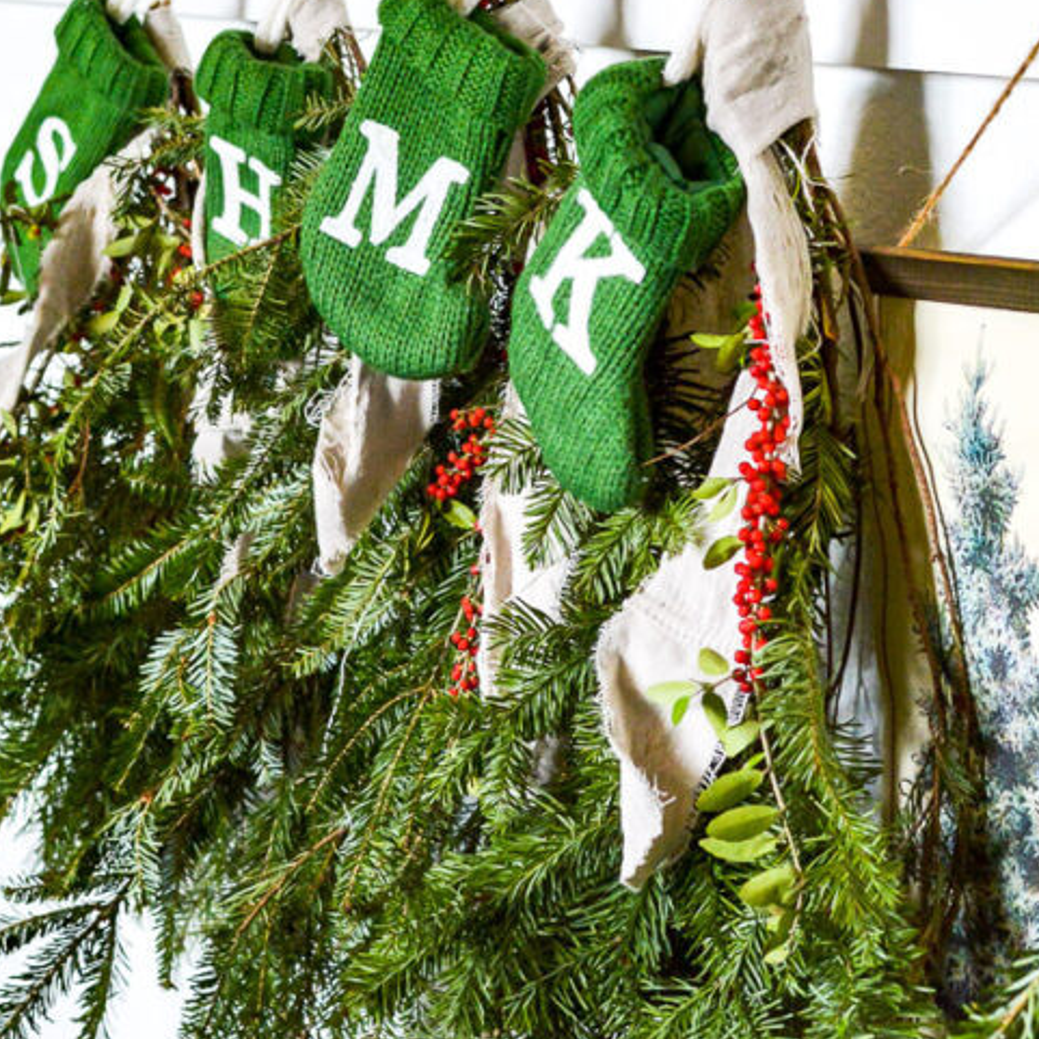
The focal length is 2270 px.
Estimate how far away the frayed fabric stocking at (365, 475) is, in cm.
107.5
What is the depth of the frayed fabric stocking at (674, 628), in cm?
85.4
